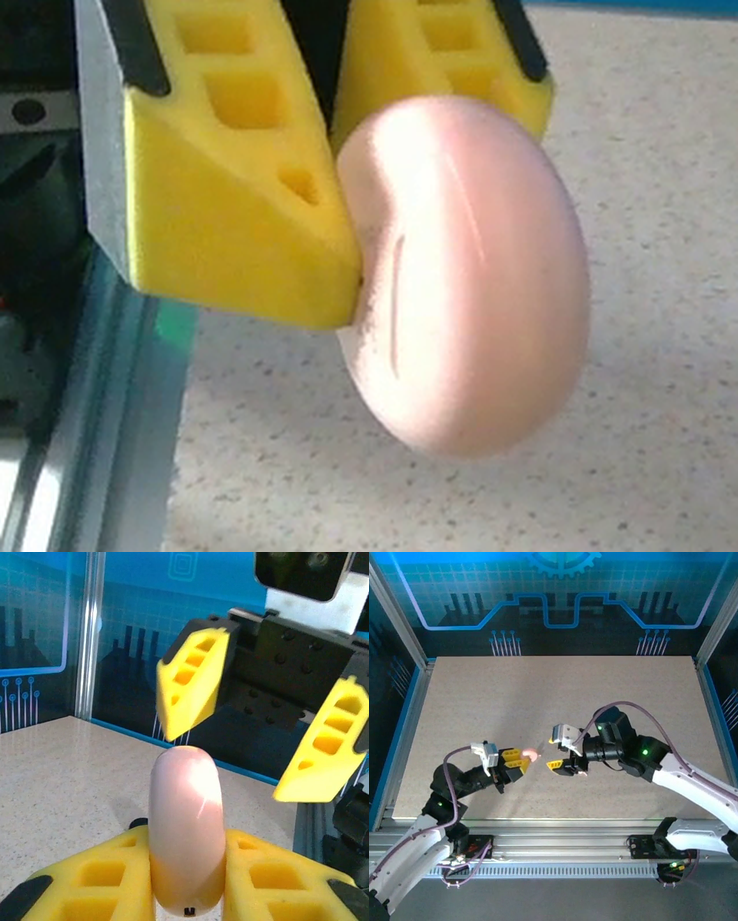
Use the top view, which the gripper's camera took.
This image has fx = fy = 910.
Prompt: The length of the case located at (473, 278) is what, in mm?
Response: ~45 mm

Prompt: the case located at (473, 278) how wide
In mm, please.
Response: ~29 mm

